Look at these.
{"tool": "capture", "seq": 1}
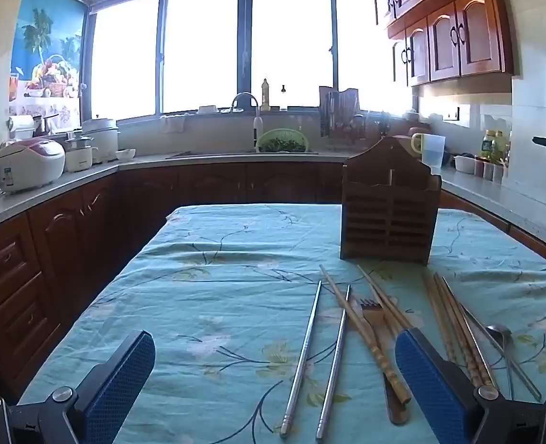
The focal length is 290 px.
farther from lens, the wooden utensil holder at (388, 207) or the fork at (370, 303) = The wooden utensil holder
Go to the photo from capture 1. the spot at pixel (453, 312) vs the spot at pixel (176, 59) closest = The spot at pixel (453, 312)
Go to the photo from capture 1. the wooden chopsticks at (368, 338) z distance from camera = 30 cm
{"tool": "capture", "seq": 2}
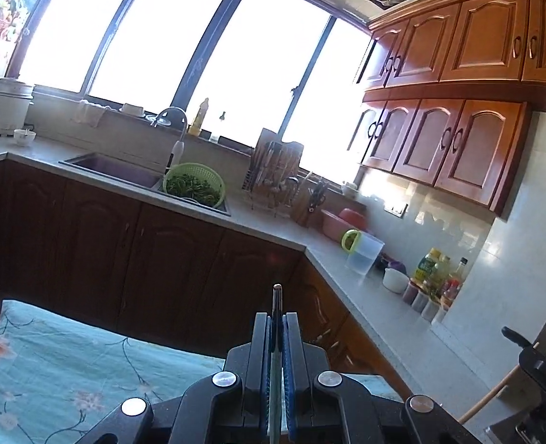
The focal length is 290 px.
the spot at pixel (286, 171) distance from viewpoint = 163 cm
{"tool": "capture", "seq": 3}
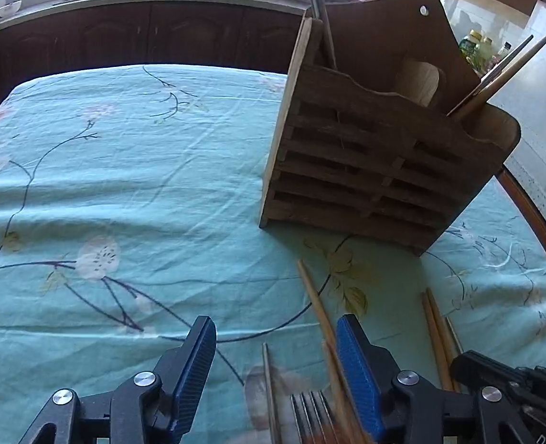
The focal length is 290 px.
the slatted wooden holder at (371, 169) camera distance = 19 cm
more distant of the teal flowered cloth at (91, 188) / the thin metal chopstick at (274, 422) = The teal flowered cloth
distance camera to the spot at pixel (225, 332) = 17 cm
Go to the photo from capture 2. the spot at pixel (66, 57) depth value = 135 cm
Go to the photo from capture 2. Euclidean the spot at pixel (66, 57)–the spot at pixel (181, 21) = 76 cm
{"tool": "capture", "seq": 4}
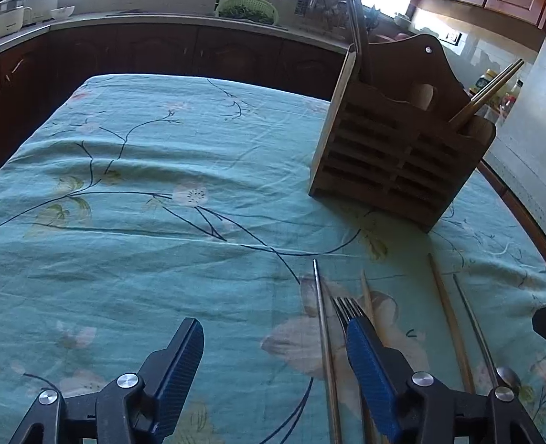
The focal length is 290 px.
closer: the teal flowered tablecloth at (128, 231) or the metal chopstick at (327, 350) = The metal chopstick
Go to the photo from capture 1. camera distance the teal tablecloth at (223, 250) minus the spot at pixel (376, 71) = -125 cm
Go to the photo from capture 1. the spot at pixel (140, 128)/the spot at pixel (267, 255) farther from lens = The spot at pixel (140, 128)
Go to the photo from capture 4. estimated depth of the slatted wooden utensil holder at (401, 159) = 27 cm
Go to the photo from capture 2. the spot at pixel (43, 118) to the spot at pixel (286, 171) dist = 154 cm
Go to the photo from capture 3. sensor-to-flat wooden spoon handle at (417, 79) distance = 16 cm
